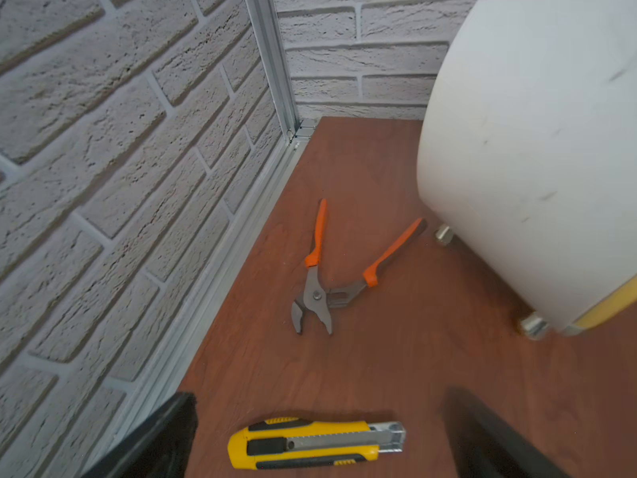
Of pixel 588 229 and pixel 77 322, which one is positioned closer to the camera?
pixel 588 229

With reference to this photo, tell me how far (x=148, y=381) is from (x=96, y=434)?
0.062 m

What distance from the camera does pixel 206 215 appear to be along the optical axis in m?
0.400

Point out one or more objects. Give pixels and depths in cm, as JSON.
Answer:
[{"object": "cabinet", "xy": [566, 145], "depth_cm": 13.8}, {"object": "yellow utility knife", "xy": [310, 443], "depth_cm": 23.3}]

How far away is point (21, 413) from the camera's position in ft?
0.753

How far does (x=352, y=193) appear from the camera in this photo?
42.0 cm

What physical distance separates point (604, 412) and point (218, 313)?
1.311 feet

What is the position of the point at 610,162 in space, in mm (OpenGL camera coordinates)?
(136, 33, -123)

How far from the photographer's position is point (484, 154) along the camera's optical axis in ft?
0.587

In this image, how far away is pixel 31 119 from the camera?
0.210 m

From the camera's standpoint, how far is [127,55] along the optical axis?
26.6 cm

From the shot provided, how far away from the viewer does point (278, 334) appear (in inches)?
12.41

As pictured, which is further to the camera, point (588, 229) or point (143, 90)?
point (143, 90)

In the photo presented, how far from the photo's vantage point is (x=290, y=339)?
308 mm

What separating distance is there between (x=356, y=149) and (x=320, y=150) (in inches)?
2.63

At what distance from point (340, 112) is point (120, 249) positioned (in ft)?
1.454

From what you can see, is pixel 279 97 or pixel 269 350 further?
pixel 279 97

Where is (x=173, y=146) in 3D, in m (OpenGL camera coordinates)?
(-0.175, 0.104, -0.329)
